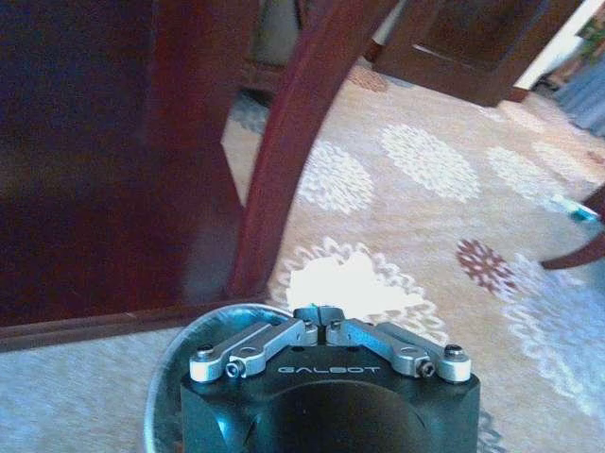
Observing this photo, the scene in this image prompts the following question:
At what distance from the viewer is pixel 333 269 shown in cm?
89.3

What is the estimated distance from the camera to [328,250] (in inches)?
36.56

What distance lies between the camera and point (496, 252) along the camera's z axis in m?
1.207

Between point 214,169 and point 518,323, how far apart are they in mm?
914

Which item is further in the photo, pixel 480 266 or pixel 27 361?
pixel 480 266

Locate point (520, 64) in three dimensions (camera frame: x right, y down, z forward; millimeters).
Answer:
(1207, -899, 1993)

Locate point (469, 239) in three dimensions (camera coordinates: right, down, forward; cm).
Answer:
(55.7, 3.2, 120.1)

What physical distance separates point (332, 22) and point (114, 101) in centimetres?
54.9

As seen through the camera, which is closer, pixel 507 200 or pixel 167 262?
pixel 167 262

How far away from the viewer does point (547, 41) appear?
1908mm

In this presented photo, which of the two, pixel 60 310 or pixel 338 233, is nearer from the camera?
pixel 60 310

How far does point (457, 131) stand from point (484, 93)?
54.5cm

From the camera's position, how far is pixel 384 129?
1481mm

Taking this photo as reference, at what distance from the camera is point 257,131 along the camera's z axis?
115.5 centimetres

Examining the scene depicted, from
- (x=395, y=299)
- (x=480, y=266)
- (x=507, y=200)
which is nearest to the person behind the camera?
(x=395, y=299)

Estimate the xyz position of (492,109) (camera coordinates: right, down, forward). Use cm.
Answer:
(115.0, -71.2, 218.2)

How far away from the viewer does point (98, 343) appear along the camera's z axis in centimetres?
60.1

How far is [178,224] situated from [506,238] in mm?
1116

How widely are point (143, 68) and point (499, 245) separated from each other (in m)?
1.170

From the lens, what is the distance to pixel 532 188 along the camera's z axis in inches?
65.33

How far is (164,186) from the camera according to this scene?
30.22 inches

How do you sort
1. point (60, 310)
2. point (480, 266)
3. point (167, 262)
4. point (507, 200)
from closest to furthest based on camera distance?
point (60, 310) → point (167, 262) → point (480, 266) → point (507, 200)

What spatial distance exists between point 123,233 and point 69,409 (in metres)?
0.287
